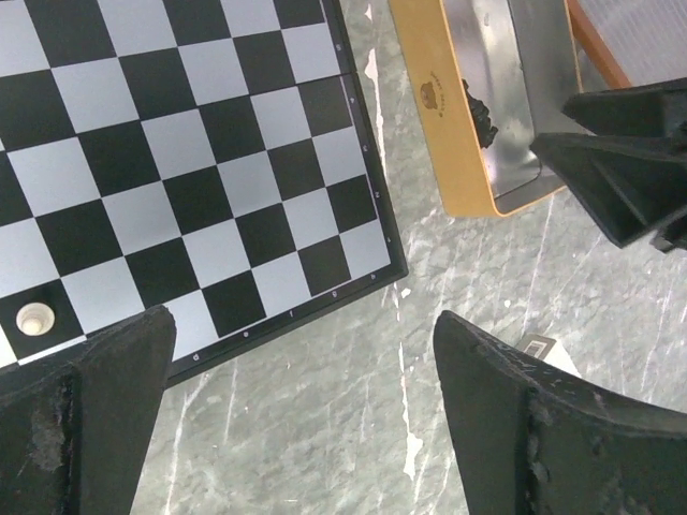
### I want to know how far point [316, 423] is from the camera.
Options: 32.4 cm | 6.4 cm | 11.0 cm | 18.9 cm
32.4 cm

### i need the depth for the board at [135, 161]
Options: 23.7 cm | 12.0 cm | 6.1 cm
23.7 cm

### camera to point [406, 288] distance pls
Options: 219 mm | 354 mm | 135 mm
354 mm

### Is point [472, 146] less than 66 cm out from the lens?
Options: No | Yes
Yes

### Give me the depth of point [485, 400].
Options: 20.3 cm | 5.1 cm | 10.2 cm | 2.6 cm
10.2 cm

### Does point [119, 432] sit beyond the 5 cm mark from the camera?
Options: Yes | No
Yes

